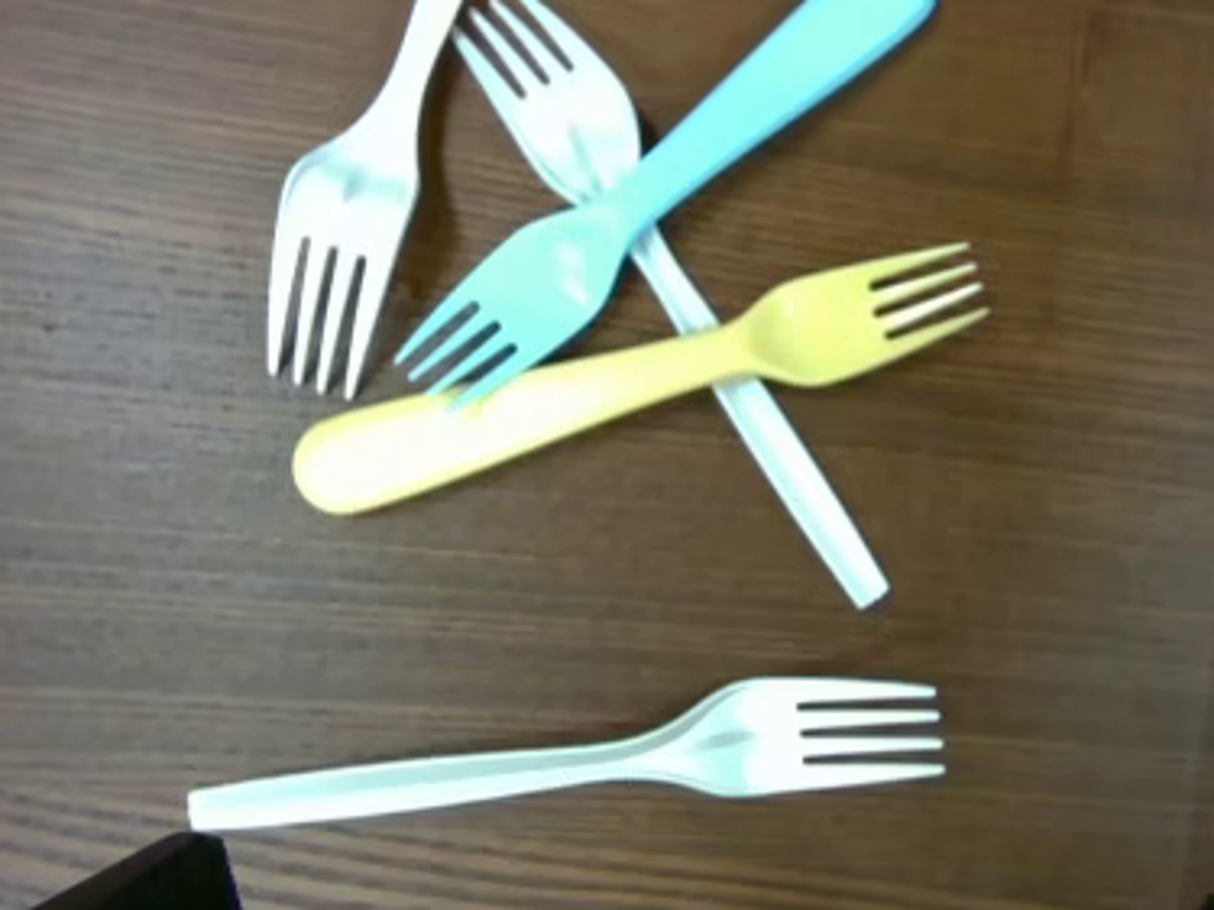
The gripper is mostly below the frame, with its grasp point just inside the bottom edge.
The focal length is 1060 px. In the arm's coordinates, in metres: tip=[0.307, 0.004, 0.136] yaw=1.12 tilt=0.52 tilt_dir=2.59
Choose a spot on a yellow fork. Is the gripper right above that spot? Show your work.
Yellow fork: pixel (817, 335)
Spot straight below the gripper: (699, 701)
Offset right in the image ≈ 0.026 m
Offset up in the image ≈ 0.085 m
Image right, in the arm's axes = (cos(yaw), sin(yaw)) = (cos(1.12), sin(1.12)) = (0.436, 0.900)
Image up, in the arm's axes = (-sin(yaw), cos(yaw)) = (-0.900, 0.436)
Move = offset right * image right + offset up * image up = 0.026 * (0.436, 0.900) + 0.085 * (-0.900, 0.436) = (-0.065, 0.060) m
New position = tip + move = (0.307, 0.004) + (-0.065, 0.060) = (0.242, 0.064) m
Length of the move = sqrt((-0.065)^2 + 0.060^2) = 0.088 m
Lined up (within 0.02 m)? 0.088 >= 0.02, so no
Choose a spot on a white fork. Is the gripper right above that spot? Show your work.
White fork: pixel (752, 739)
Spot straight below the gripper: (699, 701)
Offset right in the image ≈ 0.013 m
Offset up in the image ≈ -0.008 m
Image right, in the arm's axes = (cos(yaw), sin(yaw)) = (cos(1.12), sin(1.12)) = (0.436, 0.900)
Image up, in the arm's axes = (-sin(yaw), cos(yaw)) = (-0.900, 0.436)
Move = offset right * image right + offset up * image up = 0.013 * (0.436, 0.900) + (-0.008) * (-0.900, 0.436) = (0.013, 0.008) m
New position = tip + move = (0.307, 0.004) + (0.013, 0.008) = (0.320, 0.012) m
Length of the move = sqrt(0.013^2 + 0.008^2) = 0.015 m
Lined up (within 0.02 m)? 0.015 < 0.02, so yes
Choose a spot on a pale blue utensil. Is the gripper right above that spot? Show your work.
Pale blue utensil: pixel (529, 299)
Spot straight below the gripper: (699, 701)
Offset right in the image ≈ -0.039 m
Offset up in the image ≈ 0.089 m
Image right, in the arm's axes = (cos(yaw), sin(yaw)) = (cos(1.12), sin(1.12)) = (0.436, 0.900)
Image up, in the arm's axes = (-sin(yaw), cos(yaw)) = (-0.900, 0.436)
Move = offset right * image right + offset up * image up = -0.039 * (0.436, 0.900) + 0.089 * (-0.900, 0.436) = (-0.097, 0.004) m
New position = tip + move = (0.307, 0.004) + (-0.097, 0.004) = (0.210, 0.008) m
Length of the move = sqrt((-0.097)^2 + 0.004^2) = 0.097 m
Lined up (within 0.02 m)? 0.097 >= 0.02, so no
